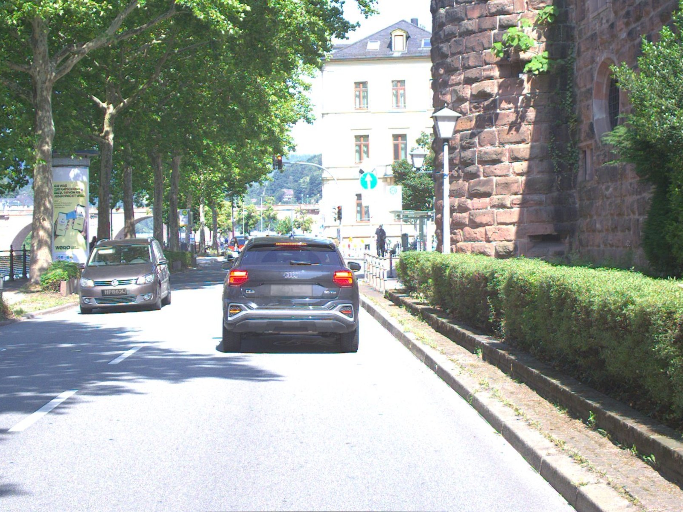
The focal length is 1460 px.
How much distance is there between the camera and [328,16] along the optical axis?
1662 inches

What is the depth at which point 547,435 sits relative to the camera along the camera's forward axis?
10176mm

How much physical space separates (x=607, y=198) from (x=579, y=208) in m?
2.08

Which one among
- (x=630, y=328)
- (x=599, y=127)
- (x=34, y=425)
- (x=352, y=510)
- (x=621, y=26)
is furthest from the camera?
(x=599, y=127)

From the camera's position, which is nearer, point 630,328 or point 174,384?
point 630,328

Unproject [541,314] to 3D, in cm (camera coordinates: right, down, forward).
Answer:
(187, 54, 1367)

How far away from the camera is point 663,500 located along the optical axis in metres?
7.55

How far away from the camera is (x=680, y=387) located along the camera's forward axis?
885 centimetres

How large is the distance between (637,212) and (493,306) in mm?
16687

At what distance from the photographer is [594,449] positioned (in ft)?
30.5

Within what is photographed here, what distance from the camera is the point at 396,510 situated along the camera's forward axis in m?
8.18

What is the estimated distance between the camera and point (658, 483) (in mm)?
8042

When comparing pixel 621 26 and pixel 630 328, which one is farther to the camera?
pixel 621 26

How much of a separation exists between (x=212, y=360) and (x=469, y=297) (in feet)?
13.8

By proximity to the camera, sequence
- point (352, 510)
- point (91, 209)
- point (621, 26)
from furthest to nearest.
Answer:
point (91, 209) > point (621, 26) > point (352, 510)

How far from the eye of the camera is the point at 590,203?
3823 centimetres

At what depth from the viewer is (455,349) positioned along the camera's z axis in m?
17.2

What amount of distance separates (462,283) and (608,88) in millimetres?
16699

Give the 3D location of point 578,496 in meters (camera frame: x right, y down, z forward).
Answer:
(1.31, 1.32, 8.14)

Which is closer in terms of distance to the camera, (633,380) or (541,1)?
(633,380)

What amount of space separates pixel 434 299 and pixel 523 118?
13208mm

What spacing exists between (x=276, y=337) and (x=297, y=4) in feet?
79.5

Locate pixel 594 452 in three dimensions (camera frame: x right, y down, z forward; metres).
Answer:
(1.59, 1.23, 9.22)
